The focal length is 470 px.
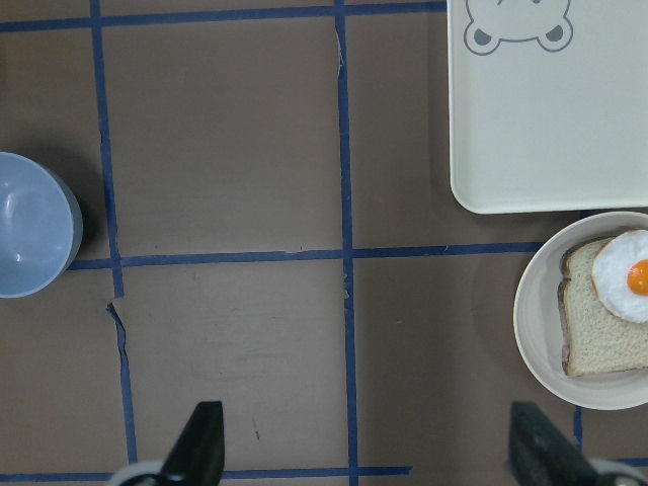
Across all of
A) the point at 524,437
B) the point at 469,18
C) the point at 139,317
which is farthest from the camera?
the point at 139,317

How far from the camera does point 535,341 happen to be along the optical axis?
1.575 feet

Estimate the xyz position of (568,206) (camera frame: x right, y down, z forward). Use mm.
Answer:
(239, -36, 466)

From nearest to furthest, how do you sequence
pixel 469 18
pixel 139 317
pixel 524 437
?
pixel 524 437 → pixel 469 18 → pixel 139 317

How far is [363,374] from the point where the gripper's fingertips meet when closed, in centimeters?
34.8

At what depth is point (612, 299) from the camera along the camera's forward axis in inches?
18.02

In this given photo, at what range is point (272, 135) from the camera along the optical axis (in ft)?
1.548

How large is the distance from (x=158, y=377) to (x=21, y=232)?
206 millimetres

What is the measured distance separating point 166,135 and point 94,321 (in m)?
0.211

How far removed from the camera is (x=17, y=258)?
1.581 feet

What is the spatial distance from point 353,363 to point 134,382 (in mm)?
237

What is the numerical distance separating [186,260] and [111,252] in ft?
0.258

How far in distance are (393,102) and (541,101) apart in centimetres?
14.5

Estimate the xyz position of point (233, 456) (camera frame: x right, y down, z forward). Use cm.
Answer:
(-10.4, 23.3, 51.0)

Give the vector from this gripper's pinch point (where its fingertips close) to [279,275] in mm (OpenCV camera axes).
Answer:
(-62, -23, 327)

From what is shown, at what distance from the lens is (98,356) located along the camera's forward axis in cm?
50.0

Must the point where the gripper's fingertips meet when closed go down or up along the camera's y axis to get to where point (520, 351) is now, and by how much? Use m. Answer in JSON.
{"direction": "down", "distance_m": 0.050}

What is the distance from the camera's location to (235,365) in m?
0.499

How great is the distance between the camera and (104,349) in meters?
0.499

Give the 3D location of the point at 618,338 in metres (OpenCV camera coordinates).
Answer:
(0.290, 0.097, 0.467)

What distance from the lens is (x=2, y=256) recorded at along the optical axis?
1.568 feet

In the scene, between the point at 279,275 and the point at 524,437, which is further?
the point at 279,275

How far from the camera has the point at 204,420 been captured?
0.431 feet

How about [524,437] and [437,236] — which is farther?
[437,236]

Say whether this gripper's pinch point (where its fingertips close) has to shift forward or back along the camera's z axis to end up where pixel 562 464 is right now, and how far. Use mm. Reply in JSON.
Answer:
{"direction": "back", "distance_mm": 47}

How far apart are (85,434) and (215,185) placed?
30.9 cm

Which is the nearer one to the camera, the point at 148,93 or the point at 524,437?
the point at 524,437
